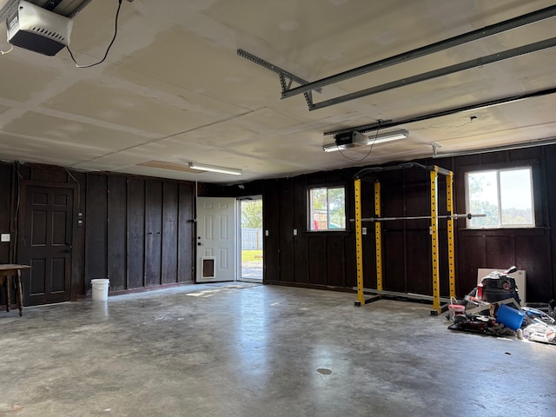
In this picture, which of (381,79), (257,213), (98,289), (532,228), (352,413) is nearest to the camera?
(352,413)

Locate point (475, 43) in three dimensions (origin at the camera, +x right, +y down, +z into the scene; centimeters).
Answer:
(143, -119, 263)

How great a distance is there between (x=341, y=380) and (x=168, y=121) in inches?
132

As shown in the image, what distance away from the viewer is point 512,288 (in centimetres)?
479

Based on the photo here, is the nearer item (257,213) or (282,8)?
(282,8)

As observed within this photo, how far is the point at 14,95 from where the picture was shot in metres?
3.50

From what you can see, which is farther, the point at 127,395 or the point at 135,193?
the point at 135,193

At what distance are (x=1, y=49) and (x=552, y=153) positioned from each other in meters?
6.90

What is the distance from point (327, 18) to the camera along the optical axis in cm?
229

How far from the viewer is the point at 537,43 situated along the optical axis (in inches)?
97.0

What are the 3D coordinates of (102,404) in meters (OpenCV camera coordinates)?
(-1.32, 1.48, 2.74)

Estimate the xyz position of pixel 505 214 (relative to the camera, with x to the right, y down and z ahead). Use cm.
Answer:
(373, 9, 596)

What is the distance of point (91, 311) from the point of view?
6.12 metres

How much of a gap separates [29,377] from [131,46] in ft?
9.91

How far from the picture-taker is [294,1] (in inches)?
83.1

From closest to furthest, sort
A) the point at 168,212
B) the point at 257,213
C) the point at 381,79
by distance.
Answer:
the point at 381,79, the point at 168,212, the point at 257,213

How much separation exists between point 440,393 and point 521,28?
2.74 meters

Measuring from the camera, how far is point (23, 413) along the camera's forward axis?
262cm

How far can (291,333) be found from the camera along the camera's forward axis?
4.62 m

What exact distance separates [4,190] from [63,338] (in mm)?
3477

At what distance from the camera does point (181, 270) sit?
902 cm

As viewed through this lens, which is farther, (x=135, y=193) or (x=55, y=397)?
(x=135, y=193)

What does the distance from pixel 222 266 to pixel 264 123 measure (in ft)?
19.3
